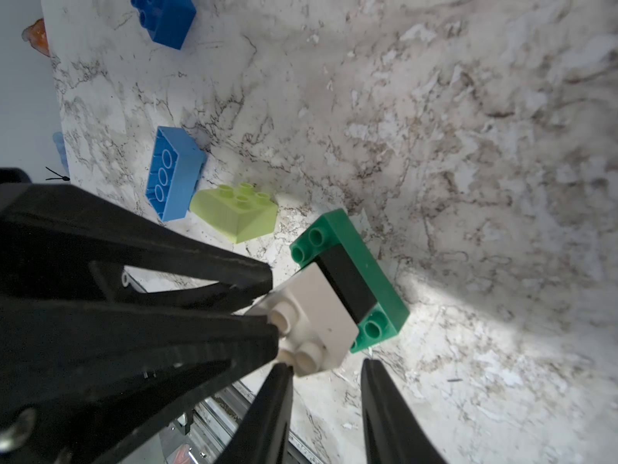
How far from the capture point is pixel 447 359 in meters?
0.125

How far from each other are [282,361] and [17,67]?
569 millimetres

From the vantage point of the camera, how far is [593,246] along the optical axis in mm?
86

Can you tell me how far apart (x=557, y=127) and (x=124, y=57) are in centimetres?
32.8

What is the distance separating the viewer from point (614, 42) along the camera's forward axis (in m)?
0.074

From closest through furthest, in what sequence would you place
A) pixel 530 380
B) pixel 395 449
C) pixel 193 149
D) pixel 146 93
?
pixel 395 449 < pixel 530 380 < pixel 193 149 < pixel 146 93

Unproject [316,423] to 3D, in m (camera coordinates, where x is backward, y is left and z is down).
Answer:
(-0.194, -0.006, 0.133)

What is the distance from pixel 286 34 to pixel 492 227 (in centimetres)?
13.8

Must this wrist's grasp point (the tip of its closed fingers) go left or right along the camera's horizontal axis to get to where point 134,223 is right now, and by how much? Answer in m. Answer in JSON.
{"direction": "left", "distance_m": 0.059}

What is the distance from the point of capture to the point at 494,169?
0.099 meters

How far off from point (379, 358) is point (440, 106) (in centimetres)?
12.5

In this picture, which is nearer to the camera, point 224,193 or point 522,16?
point 522,16

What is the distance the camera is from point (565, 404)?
0.328ft

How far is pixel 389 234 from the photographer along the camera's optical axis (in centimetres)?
13.0

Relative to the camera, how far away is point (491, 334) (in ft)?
0.363

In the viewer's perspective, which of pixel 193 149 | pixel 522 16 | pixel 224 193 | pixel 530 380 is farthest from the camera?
pixel 193 149

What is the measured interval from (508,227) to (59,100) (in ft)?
1.756

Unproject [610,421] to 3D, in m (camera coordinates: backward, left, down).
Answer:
(-0.093, -0.114, 0.067)

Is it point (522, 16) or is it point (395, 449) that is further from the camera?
point (522, 16)

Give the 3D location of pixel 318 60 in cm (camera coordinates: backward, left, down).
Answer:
(-13.4, -0.5, -8.3)

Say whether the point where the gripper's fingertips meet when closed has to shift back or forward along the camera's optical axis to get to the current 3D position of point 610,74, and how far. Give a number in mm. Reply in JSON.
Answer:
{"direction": "back", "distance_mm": 19}

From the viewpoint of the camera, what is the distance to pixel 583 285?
3.53 inches

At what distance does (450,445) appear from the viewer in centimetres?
13.3

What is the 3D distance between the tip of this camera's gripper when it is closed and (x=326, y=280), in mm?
33

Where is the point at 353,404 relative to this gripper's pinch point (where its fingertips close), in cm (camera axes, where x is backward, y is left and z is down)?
(-7.2, -2.5, 5.4)

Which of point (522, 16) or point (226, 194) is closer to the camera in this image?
point (522, 16)
